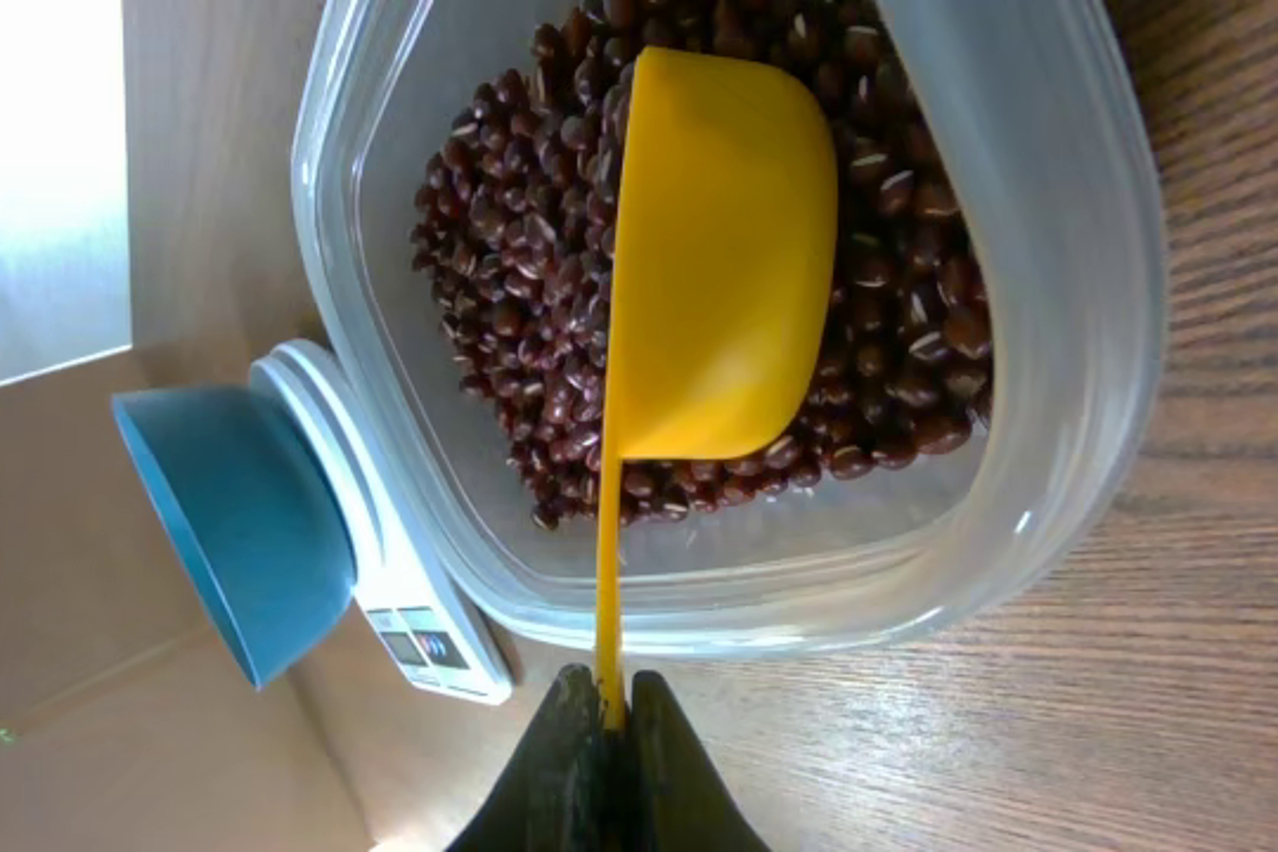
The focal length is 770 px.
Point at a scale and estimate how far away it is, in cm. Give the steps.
Location: (427, 623)
Endpoints: (272, 351), (469, 699)
Span in pixels = sqrt((469 - 272)**2 + (699 - 351)**2) = 400 px
Real span ~ 21.7 cm
Depth = focal length * real span / span in pixels = 770 * 21.7 / 400 = 41.8 cm
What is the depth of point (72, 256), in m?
0.79
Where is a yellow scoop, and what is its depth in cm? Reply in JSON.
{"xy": [732, 185], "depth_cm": 10.3}
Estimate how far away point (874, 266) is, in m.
0.11
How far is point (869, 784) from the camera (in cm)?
21.3
